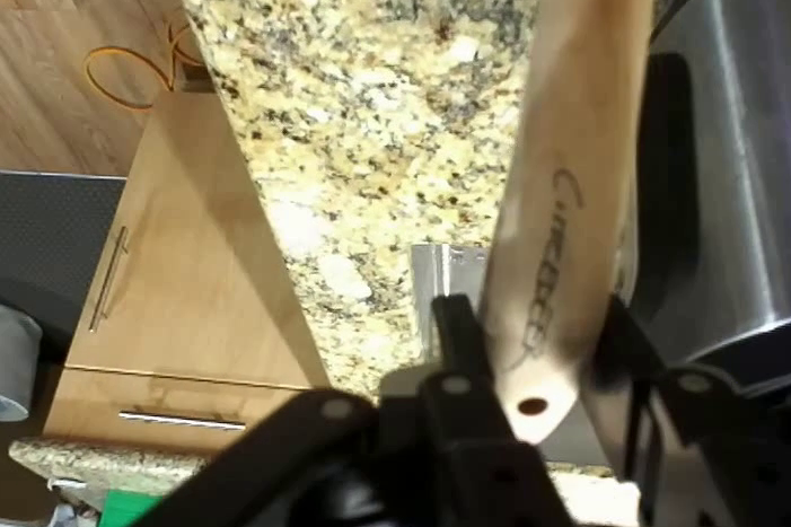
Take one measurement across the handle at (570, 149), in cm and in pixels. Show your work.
Physical size ~ 2.1 cm
Edges: (516, 140), (634, 160)
Apparent size = sqrt((634 - 516)**2 + (160 - 140)**2) = 120 px
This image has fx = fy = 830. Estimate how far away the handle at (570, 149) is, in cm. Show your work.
Depth = focal length * physical size / apparent size = 830 * 2.1 / 120 = 14.5 cm
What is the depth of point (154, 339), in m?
1.397
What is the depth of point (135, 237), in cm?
151.1
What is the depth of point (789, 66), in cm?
23.9
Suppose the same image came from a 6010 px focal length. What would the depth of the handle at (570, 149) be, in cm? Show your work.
Depth = focal length * physical size / apparent size = 6010 * 2.1 / 120 = 105.2 cm
